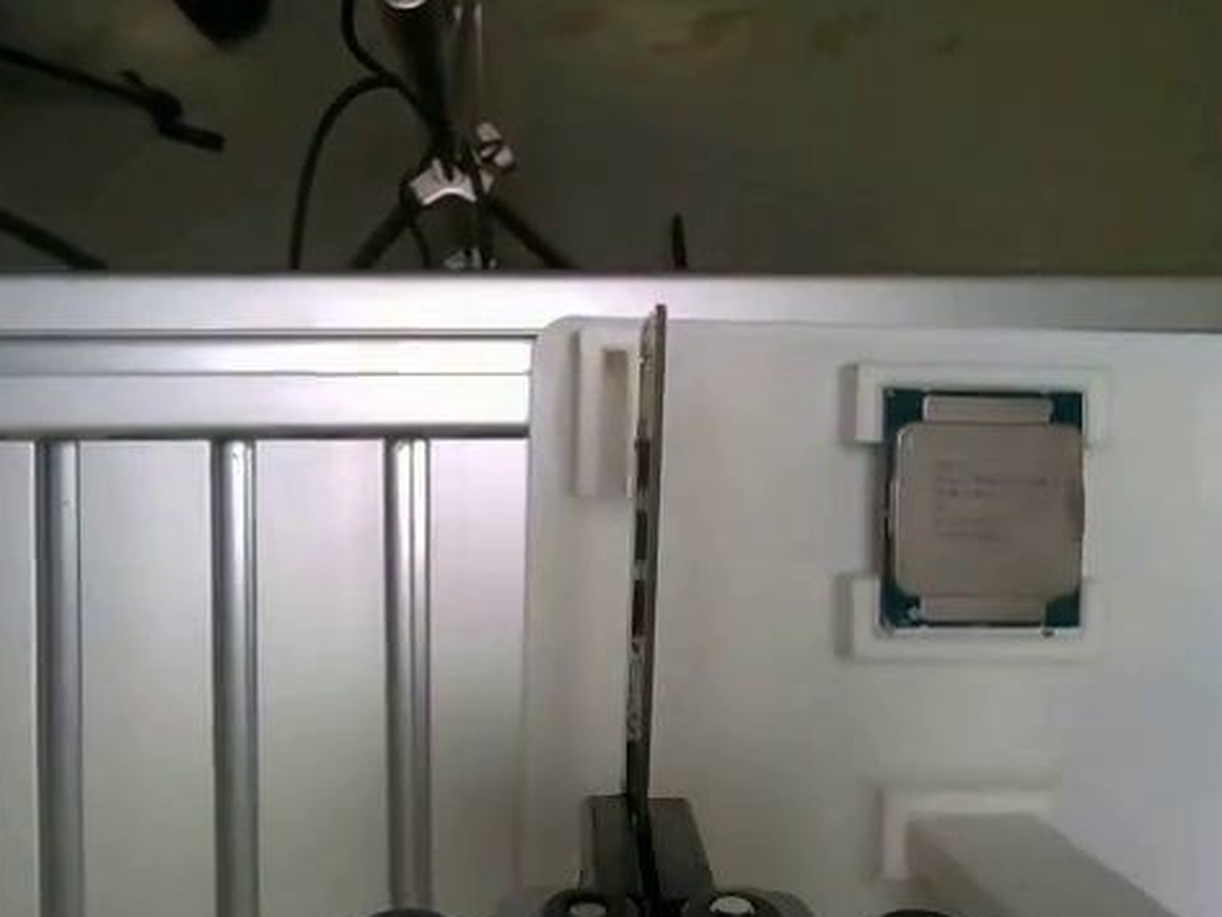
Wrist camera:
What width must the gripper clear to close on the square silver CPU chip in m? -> 0.043 metres
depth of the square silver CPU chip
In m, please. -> 0.219 metres
